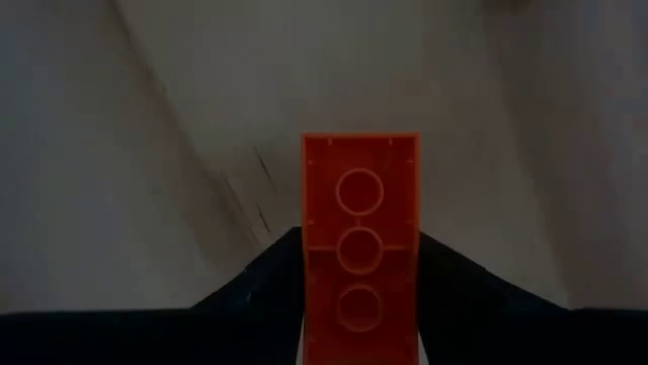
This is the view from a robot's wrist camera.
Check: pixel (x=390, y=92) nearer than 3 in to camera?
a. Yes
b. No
b. No
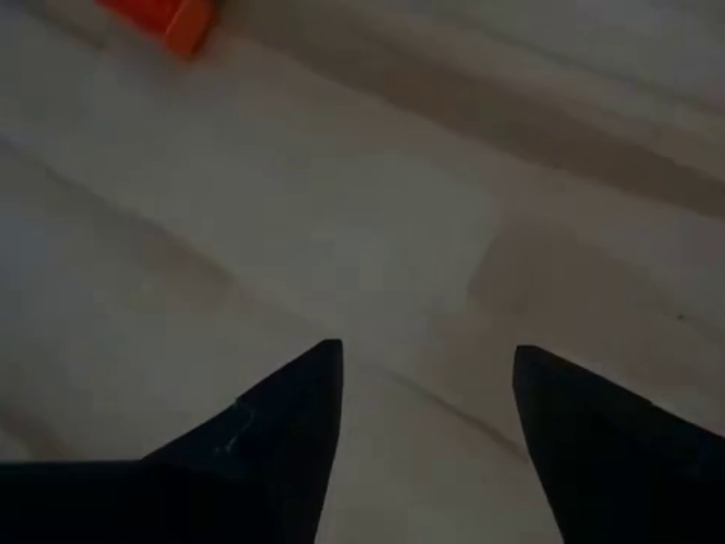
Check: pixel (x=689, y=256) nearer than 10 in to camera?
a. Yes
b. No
a. Yes
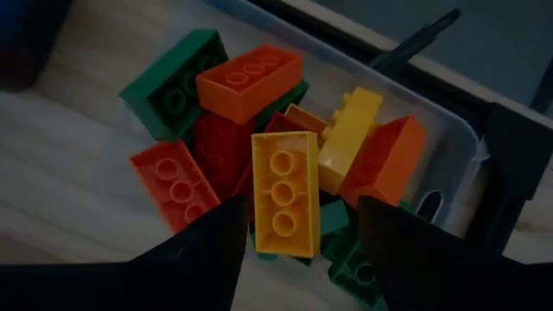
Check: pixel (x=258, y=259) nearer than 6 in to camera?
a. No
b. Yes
a. No
